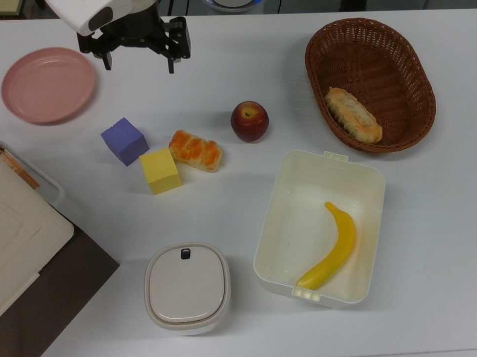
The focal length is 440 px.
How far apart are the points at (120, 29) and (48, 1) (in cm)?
8.8
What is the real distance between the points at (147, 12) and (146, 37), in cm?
6.5
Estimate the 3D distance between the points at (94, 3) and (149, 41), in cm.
13.2
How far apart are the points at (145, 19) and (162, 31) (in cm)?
5.3
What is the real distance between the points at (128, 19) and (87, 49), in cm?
12.5
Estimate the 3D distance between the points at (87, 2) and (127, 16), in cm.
6.0
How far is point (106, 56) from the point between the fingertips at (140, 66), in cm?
5.6
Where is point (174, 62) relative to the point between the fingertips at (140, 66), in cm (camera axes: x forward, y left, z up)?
-1.8, -5.7, 0.1
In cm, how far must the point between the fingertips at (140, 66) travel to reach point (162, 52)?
7.3
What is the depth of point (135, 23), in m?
0.542
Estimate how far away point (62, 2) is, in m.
0.474
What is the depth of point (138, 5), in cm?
51.0
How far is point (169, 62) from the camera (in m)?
0.660
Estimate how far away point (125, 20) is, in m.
0.533
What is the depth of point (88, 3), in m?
0.473
